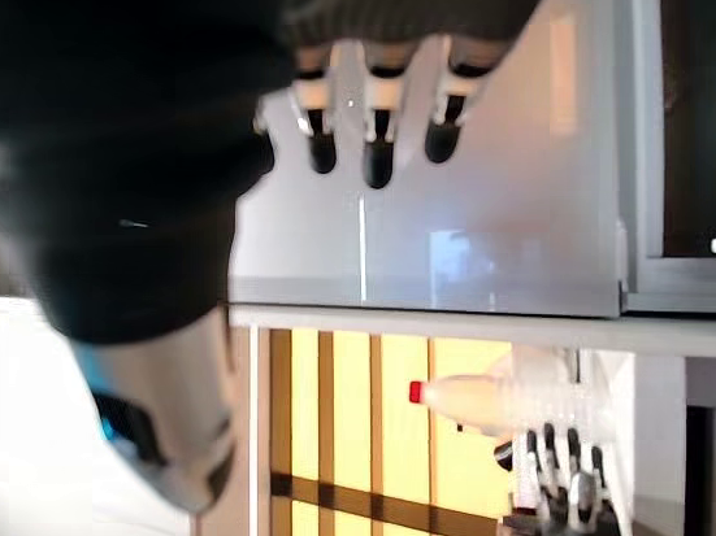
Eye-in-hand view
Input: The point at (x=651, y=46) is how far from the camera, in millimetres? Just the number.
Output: 398
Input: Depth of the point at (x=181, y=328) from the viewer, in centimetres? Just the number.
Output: 7.1
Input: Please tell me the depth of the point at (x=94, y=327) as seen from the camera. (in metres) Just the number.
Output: 0.066
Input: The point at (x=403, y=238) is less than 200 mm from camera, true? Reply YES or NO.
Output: NO
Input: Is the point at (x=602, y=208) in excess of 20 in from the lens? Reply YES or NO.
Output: NO
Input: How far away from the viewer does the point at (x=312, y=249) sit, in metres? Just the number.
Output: 0.505
